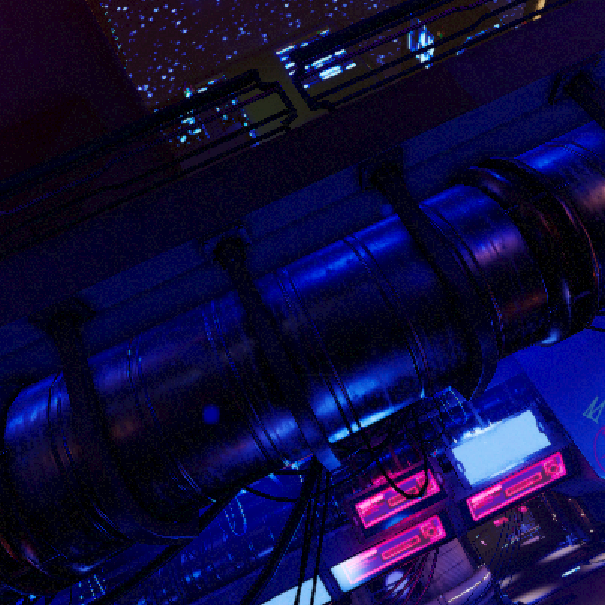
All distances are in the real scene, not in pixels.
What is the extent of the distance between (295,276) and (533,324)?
2093mm

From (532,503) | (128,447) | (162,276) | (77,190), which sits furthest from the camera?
(532,503)

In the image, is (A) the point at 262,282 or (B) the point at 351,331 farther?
(A) the point at 262,282

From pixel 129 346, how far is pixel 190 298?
85 centimetres

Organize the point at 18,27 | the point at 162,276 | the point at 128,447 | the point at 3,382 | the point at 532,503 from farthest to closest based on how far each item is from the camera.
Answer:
the point at 532,503 > the point at 18,27 > the point at 3,382 > the point at 162,276 > the point at 128,447

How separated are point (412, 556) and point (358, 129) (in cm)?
1730

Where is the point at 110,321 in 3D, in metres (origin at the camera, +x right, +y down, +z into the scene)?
(-1.84, 0.18, 4.63)

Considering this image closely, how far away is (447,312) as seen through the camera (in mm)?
3869

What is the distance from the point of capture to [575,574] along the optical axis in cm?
4156

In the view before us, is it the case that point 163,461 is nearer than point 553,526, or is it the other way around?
point 163,461

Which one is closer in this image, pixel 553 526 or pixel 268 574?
pixel 268 574

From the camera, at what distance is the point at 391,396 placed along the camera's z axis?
405 cm

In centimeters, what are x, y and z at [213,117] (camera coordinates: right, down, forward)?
(-92, -192, 497)

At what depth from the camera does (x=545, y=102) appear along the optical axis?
176 inches

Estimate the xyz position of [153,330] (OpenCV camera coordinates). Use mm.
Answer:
(-1343, 251, 4370)

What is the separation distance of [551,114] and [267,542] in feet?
56.2

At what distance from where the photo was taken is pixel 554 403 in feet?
57.4

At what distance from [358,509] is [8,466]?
1514 cm

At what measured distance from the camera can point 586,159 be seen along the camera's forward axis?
409 cm

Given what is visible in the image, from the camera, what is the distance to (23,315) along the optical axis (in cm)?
398

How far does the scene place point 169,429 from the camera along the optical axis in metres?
3.78

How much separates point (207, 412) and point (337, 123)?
275cm

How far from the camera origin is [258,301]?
12.6 feet
